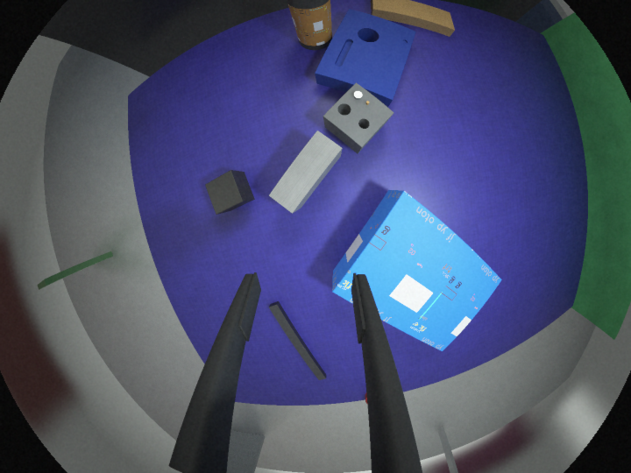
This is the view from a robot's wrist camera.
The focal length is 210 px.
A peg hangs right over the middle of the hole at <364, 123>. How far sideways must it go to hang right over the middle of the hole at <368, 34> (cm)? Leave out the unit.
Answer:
18.8
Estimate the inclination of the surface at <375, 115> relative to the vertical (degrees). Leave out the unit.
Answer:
90
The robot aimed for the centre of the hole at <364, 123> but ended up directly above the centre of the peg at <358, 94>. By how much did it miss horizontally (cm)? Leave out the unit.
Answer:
4.4
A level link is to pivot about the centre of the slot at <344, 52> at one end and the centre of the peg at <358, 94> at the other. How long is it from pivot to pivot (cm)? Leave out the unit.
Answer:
9.9
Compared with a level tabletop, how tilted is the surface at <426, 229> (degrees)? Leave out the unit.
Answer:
0
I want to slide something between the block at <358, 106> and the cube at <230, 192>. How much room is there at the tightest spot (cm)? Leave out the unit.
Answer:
15.9
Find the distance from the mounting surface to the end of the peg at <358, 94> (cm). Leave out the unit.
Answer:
0.7
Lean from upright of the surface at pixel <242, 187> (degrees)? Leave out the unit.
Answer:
1
